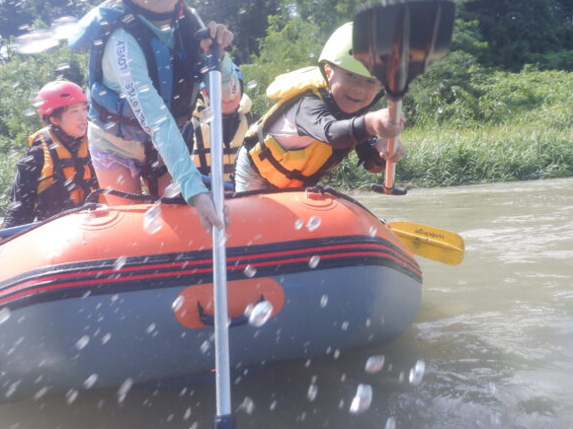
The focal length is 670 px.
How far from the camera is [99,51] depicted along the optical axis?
2367 millimetres

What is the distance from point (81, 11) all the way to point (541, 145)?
22741 mm

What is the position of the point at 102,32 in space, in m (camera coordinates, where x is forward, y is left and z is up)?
(2.30, 0.64, 0.63)

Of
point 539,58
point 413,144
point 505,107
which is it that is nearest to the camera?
point 413,144

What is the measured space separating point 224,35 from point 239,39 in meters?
22.5

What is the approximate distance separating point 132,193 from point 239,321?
0.70 metres

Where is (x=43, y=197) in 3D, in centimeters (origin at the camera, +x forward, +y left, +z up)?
(344, 125, 9)

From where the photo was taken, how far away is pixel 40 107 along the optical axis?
3.53 meters

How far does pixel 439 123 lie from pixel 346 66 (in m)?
13.7

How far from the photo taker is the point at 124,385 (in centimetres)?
221

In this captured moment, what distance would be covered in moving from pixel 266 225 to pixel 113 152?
780 millimetres

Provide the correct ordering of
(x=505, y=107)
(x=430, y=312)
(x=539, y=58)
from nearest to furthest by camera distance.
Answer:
1. (x=430, y=312)
2. (x=505, y=107)
3. (x=539, y=58)

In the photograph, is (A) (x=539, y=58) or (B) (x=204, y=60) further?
(A) (x=539, y=58)

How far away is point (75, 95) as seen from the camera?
3588mm

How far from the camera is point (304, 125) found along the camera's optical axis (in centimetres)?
235

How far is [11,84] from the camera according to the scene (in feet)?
59.6

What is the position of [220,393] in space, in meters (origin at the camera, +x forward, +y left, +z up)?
(1.85, 0.18, -0.49)

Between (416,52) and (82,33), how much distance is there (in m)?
1.17

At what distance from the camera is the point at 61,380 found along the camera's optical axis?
2.11 m

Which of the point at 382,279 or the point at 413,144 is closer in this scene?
the point at 382,279

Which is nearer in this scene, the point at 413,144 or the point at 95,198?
the point at 95,198

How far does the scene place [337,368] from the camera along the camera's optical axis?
8.44 ft

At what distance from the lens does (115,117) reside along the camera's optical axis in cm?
246
